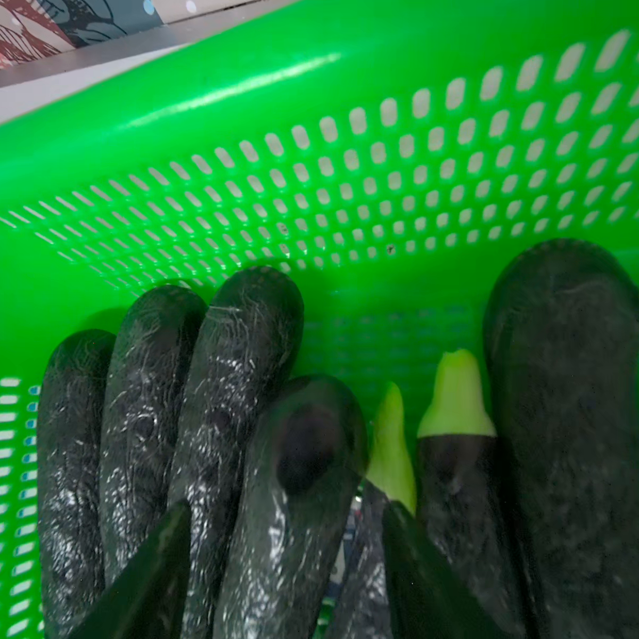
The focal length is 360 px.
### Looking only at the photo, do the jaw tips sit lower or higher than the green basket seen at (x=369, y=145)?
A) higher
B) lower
B

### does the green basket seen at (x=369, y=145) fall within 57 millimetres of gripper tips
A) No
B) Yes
A

